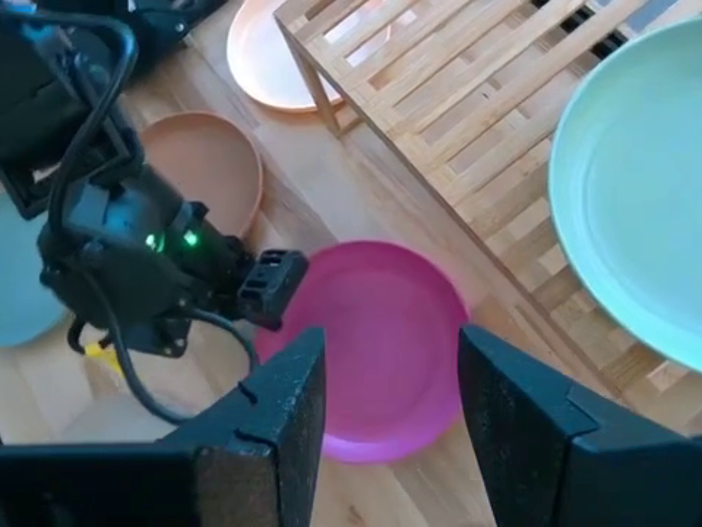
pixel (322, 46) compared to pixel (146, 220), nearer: Pixel (146, 220)
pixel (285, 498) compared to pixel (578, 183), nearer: Pixel (285, 498)
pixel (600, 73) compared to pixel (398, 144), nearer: Pixel (600, 73)
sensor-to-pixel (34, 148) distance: 280 mm
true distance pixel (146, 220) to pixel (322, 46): 173 mm
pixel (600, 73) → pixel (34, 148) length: 326 mm
